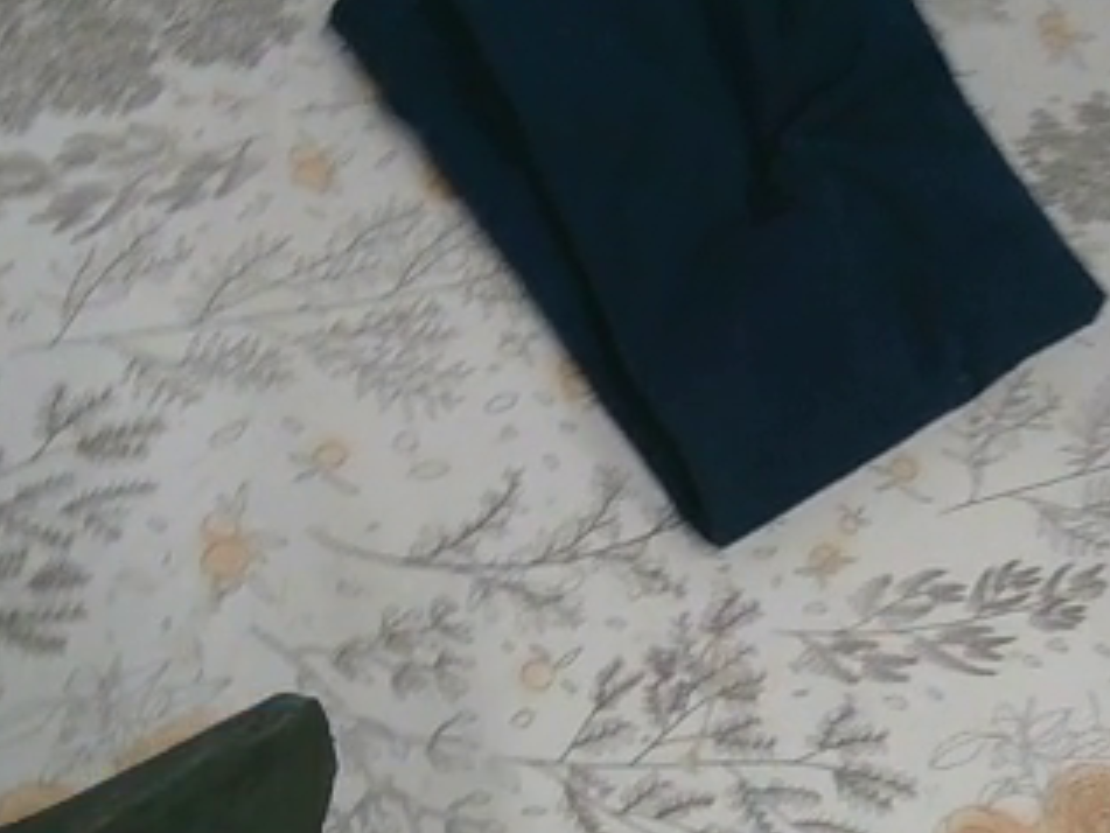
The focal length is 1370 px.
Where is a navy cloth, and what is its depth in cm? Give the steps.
Location: (688, 103)
Opposite edges: (518, 271), (918, 19)
Size in the image = √((918 − 518)² + (271 − 19)²) = 473 px
True size ≈ 15.1 cm
Distance = focal length × true size ÷ size in the image = 1370 × 15.1 ÷ 473 = 43.7 cm
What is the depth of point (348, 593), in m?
0.386
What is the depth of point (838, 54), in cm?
42.9
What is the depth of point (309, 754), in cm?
14.3
